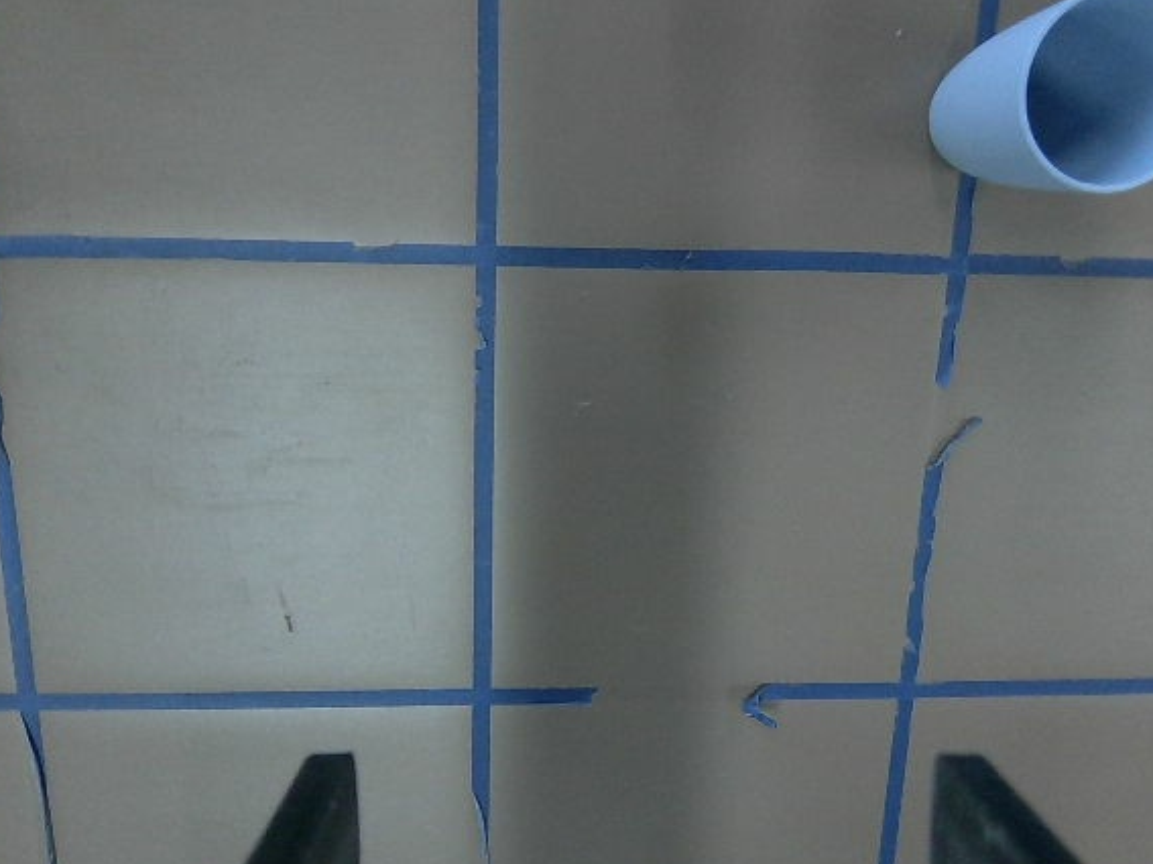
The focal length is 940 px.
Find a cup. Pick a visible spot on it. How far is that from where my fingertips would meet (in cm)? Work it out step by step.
Where the fingertips would meet: pixel (637, 776), depth ≈ 16.0 cm
Cup: pixel (1080, 98), depth ≈ 43.5 cm
Ahead = object depth − fingertip depth = 43.5 − 16.0 = 27.5 cm
Right of the fingertips ≈ 22.6 cm
Down from the fingertips ≈ -21.5 cm
Straight-line distance = √(ahead² + right² + down²) = √(27.5² + 22.6² + (-21.5)²) = 41.6 cm
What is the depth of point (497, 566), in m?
0.502
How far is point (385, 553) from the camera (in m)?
0.496
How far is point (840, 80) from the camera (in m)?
0.457
